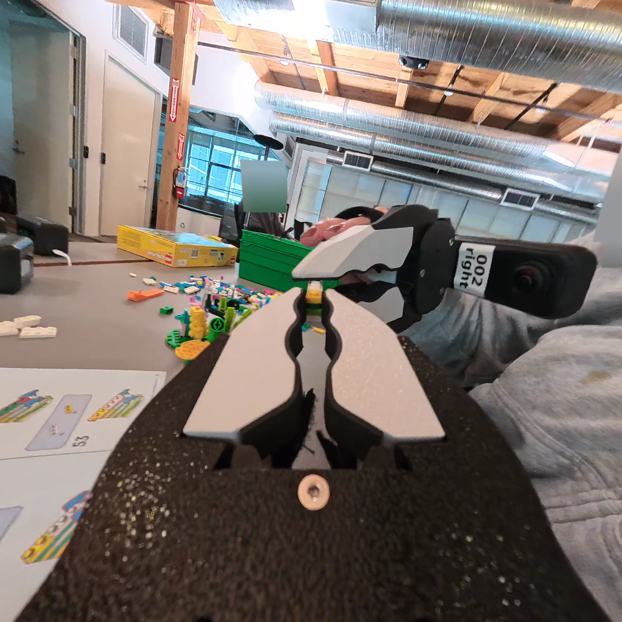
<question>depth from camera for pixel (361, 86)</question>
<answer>Depth: 4387 mm.</answer>
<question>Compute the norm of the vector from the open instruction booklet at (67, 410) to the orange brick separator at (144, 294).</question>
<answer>Approximately 259 mm.</answer>
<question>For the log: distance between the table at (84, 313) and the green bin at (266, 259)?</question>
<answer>I'd say 429 mm.</answer>
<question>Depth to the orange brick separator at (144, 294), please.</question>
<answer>The depth is 411 mm.</answer>
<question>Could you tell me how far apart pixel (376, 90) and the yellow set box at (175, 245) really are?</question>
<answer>About 5364 mm, straight-line.</answer>
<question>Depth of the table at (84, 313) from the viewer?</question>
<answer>Approximately 324 mm.</answer>
